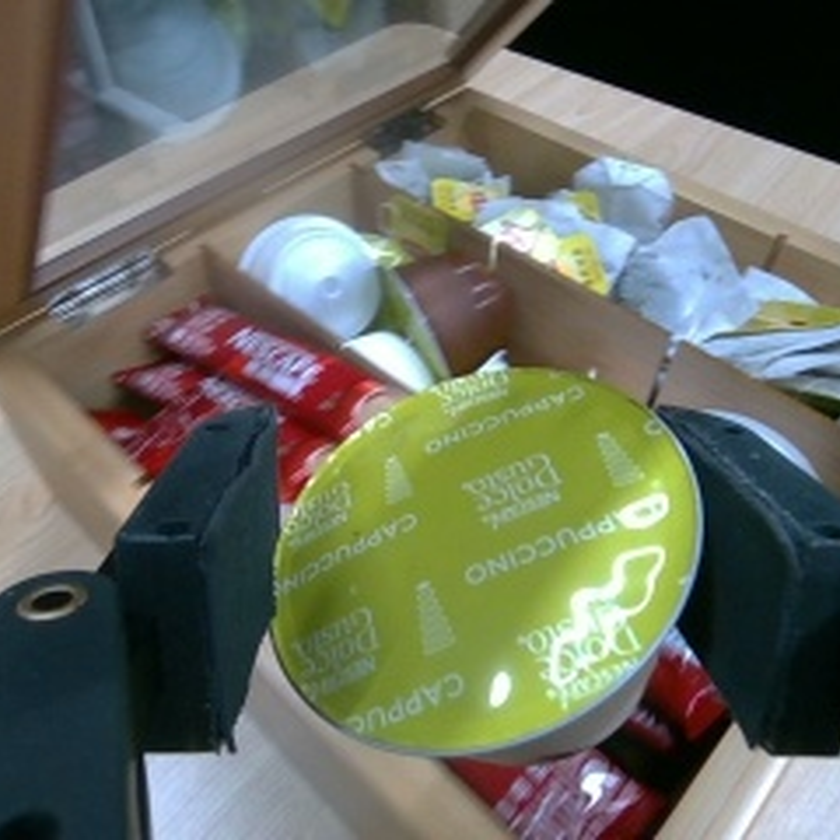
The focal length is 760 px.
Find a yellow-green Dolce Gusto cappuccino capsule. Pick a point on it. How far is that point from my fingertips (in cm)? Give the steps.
Where the fingertips would meet: pixel (453, 470), depth ≈ 11.4 cm
Yellow-green Dolce Gusto cappuccino capsule: pixel (488, 551), depth ≈ 7.3 cm
Ahead = object depth - fingertip depth = 7.3 - 11.4 = -4.1 cm
Right of the fingertips ≈ 0.0 cm
Down from the fingertips ≈ 0.5 cm
Straight-line distance = √(ahead² + right² + down²) = √((-4.1)² + 0.0² + 0.5²) = 4.1 cm
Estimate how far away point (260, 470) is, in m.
0.083
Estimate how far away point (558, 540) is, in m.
0.072
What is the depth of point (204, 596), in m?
0.067
